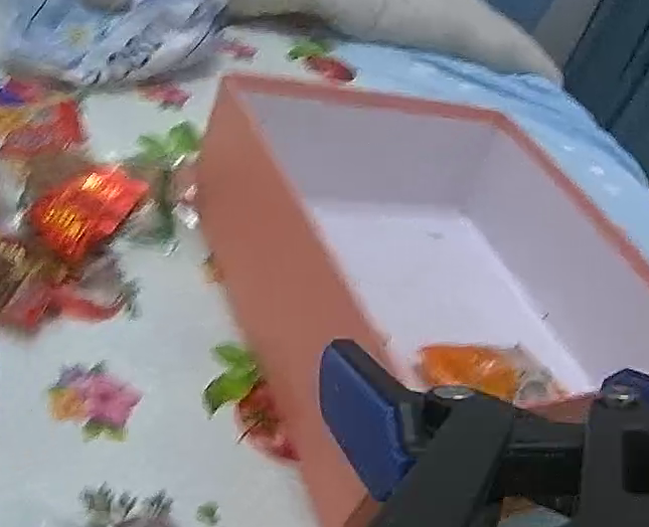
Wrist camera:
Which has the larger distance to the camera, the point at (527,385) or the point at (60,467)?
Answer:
The point at (527,385).
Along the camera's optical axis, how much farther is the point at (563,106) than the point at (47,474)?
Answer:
75.8 centimetres.
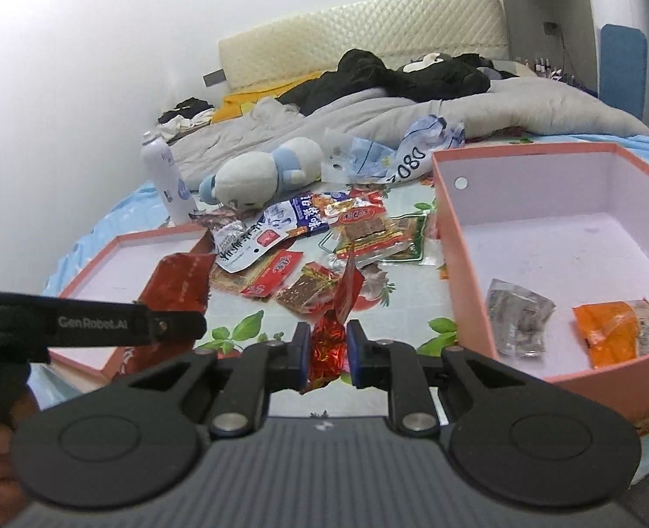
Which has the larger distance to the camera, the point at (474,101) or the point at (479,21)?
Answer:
The point at (479,21).
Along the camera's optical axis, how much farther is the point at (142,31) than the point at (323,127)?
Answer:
78.5 centimetres.
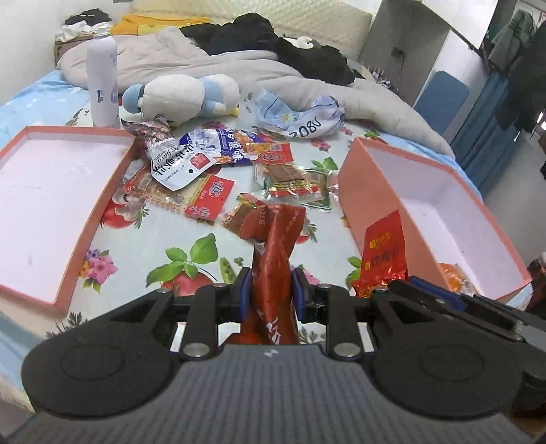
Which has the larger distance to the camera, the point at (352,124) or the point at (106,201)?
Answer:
The point at (352,124).
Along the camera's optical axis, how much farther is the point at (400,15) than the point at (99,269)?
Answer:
119.8 centimetres.
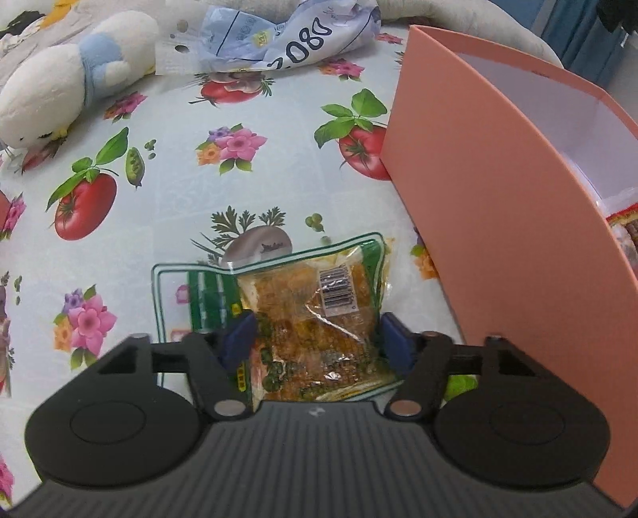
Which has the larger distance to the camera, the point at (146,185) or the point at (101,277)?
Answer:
The point at (146,185).
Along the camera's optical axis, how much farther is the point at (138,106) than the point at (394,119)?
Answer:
6.2 centimetres.
